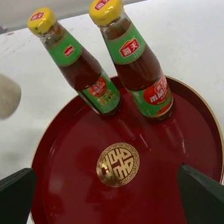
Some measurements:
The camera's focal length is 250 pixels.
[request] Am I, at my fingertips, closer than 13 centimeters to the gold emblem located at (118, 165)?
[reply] Nope
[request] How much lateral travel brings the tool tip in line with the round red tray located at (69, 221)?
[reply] 6.1 centimeters left
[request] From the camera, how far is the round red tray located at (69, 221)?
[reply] 36.9 centimeters
